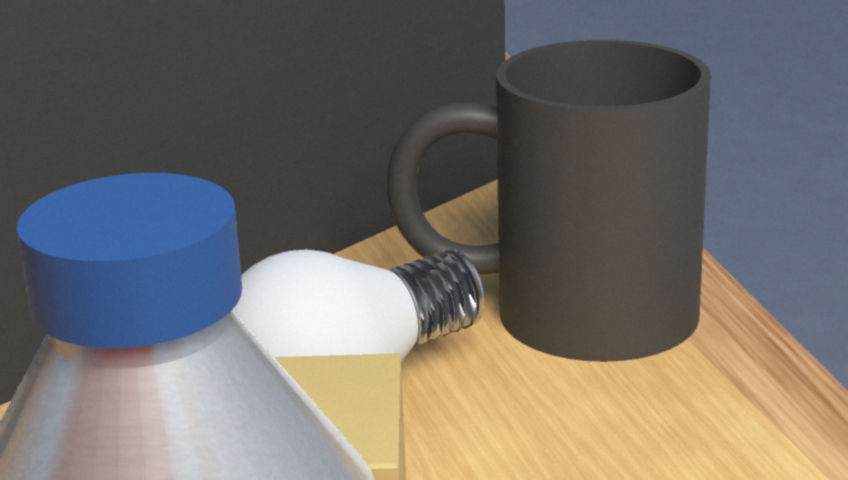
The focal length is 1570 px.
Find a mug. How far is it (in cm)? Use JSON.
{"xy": [584, 195], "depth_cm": 48.2}
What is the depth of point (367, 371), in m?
0.398
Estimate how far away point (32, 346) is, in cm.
49.6
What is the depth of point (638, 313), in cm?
50.0
